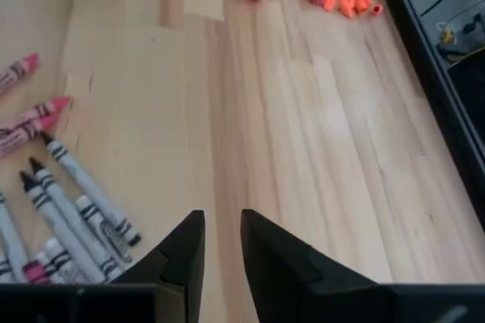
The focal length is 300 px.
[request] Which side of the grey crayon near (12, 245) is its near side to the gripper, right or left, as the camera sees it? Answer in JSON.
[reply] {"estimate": "right"}
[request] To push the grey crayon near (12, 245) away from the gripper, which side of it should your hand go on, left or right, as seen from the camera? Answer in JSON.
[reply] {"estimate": "right"}
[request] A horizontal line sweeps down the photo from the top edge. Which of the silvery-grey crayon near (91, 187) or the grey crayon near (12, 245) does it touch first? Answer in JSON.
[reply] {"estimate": "the silvery-grey crayon"}
